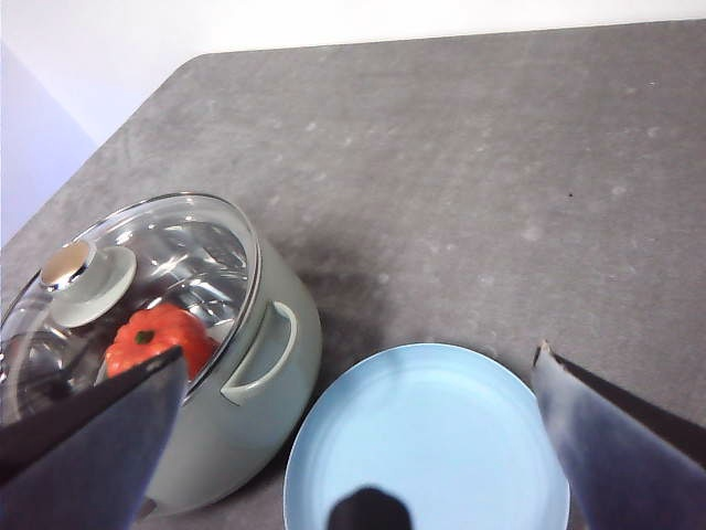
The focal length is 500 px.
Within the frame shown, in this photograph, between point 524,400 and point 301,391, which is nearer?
point 524,400

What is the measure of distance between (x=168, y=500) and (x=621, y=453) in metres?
0.345

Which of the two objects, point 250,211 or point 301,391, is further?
point 250,211

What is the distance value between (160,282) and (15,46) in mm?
1181

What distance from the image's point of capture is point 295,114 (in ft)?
2.415

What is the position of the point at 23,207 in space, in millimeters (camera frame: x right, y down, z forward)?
(-826, -138, 1219)

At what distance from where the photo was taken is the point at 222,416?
333 millimetres

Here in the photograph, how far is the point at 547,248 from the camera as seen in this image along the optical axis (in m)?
0.448

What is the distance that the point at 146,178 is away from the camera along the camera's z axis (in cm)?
76.8

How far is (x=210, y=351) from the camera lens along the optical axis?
0.417m

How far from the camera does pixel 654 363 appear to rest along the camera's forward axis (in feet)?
1.176

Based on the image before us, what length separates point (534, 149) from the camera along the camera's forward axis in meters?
0.527

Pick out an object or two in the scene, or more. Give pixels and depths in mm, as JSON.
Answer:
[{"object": "orange pumpkin", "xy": [159, 335], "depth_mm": 401}, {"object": "plate", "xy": [425, 442], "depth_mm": 380}]

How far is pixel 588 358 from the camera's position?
1.237ft

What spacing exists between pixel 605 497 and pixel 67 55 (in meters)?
1.433

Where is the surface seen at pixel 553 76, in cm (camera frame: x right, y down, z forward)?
(22.5, -22.0, 58.8)

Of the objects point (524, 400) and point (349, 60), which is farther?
point (349, 60)
